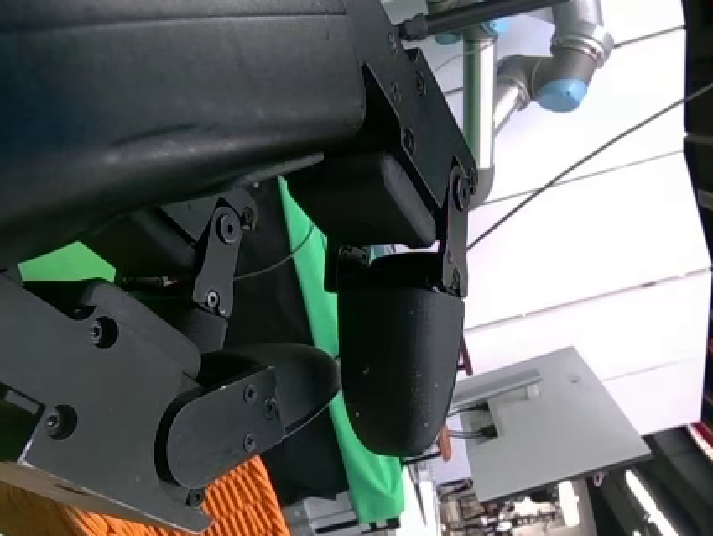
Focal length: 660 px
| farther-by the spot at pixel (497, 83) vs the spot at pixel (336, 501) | 2 feet. |
